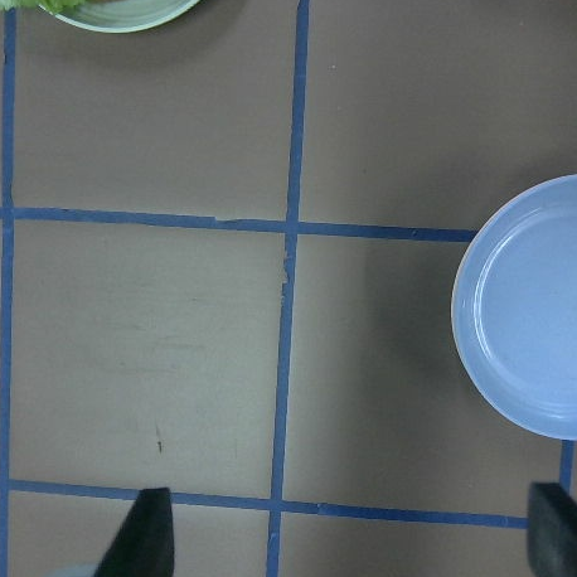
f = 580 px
Which way is the light blue plate at (576, 300), left or right of the gripper jaws?
Answer: Right, no doubt.
Vertically, in the gripper's view, how far is the light blue plate at (576, 300) from the jaws' center line?
Answer: That's 0.5 in up, gripper frame.
Along the direction of approach, how far does the light blue plate at (576, 300) lie ahead of the tips?
Answer: Approximately 12.5 in.
